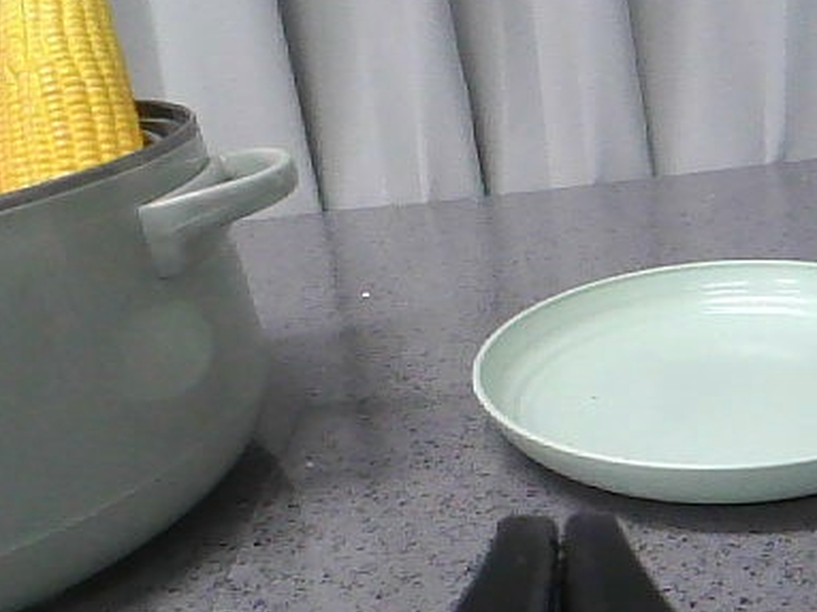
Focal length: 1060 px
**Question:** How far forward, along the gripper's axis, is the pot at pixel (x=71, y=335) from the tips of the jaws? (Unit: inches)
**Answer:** The pot at pixel (x=71, y=335): 7.6 inches.

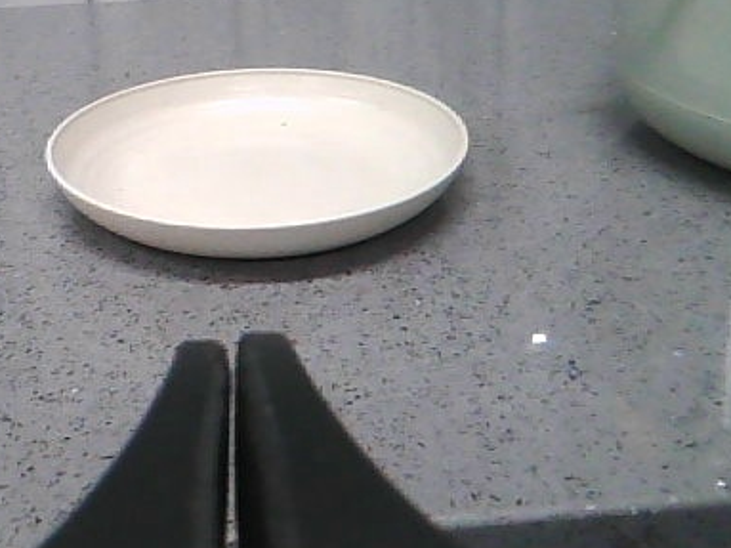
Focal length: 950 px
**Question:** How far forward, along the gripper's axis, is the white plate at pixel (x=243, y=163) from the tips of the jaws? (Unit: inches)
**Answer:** The white plate at pixel (x=243, y=163): 13.3 inches.

